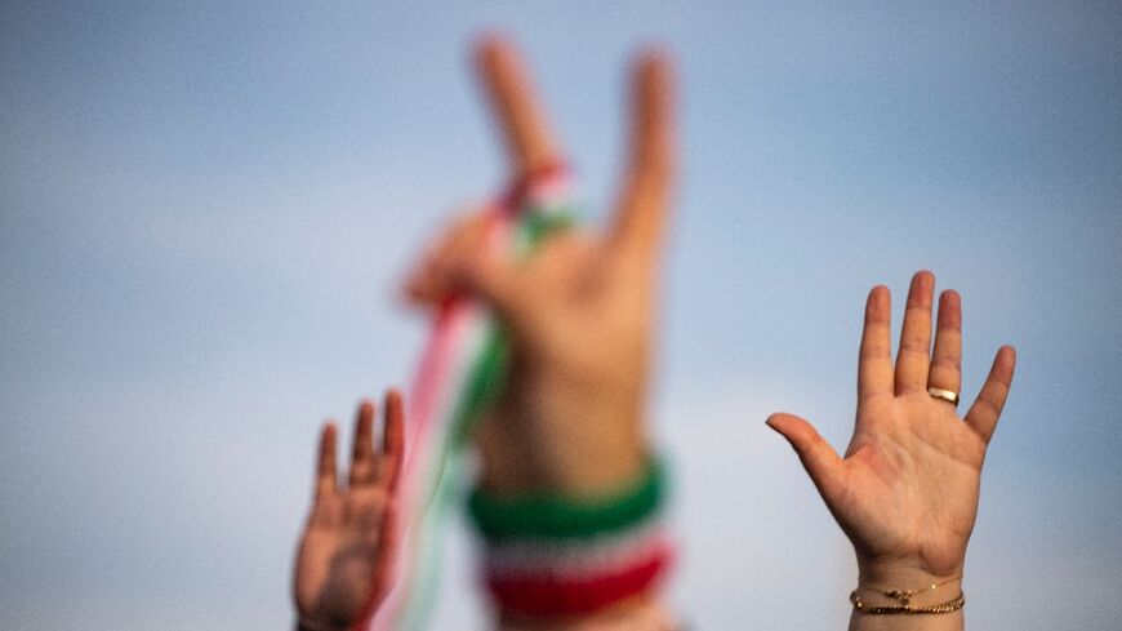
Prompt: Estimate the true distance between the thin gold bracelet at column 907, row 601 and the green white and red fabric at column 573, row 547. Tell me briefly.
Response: That's roughly 16.0 inches.

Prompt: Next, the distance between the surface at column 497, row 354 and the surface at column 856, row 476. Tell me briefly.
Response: Around 16.7 inches, point to point.

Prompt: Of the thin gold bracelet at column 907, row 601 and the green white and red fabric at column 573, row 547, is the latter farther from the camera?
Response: No

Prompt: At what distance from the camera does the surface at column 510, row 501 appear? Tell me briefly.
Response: Around 27.7 inches.

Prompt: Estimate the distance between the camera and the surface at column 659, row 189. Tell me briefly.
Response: It's roughly 27.7 inches from the lens.

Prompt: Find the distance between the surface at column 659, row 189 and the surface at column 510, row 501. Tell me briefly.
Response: About 5.2 inches, straight-line.

